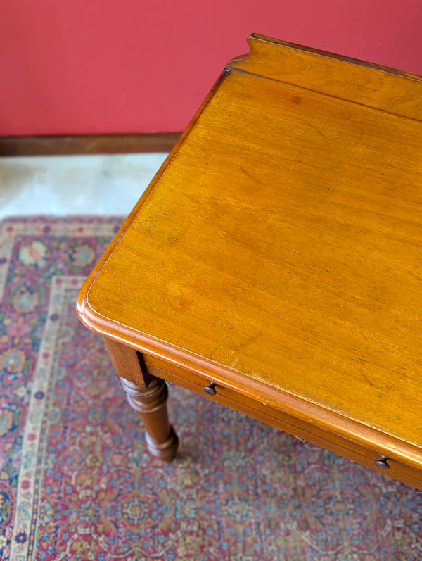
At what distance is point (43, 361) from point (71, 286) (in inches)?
10.7

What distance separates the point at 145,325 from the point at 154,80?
123cm

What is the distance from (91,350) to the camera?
1705mm

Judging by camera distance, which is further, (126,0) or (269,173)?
(126,0)

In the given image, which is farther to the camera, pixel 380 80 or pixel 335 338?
pixel 380 80

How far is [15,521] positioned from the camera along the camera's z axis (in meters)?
1.46

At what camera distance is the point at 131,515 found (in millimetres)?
1458

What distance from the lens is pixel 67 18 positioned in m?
1.68

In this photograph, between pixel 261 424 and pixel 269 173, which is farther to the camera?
pixel 261 424

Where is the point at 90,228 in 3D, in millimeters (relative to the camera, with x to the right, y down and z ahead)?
(-431, -186, 1946)

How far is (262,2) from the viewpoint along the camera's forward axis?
5.10ft

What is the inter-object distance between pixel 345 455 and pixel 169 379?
0.35 m

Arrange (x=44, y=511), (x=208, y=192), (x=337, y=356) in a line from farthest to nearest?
(x=44, y=511)
(x=208, y=192)
(x=337, y=356)

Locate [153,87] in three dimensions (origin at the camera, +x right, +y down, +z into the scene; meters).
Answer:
(-0.20, -0.66, 1.88)

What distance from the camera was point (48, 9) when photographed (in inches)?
65.4

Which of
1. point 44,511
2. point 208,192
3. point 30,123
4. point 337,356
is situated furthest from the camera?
point 30,123

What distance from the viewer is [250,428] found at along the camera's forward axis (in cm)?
158

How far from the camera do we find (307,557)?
1.40 metres

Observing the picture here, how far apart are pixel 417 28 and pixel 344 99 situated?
588 millimetres

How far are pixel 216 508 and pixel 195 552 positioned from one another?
12cm

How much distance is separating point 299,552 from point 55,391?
0.82 m

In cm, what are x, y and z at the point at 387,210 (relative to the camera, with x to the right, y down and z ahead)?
(33, -13, 100)

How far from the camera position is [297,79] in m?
1.16
